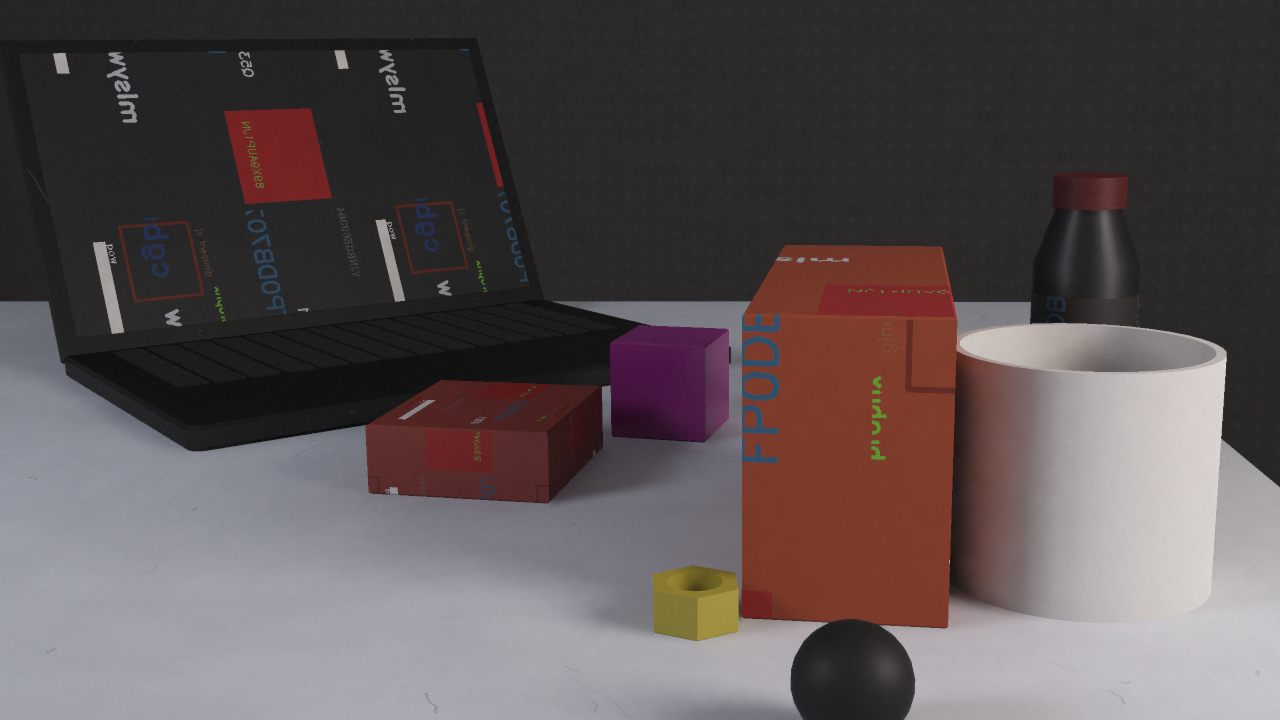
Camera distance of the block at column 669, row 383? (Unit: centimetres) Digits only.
68
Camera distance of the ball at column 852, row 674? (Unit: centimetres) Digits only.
37
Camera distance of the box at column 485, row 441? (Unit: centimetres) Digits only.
59
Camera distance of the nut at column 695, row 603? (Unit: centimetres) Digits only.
45
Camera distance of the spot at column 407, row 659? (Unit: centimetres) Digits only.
44
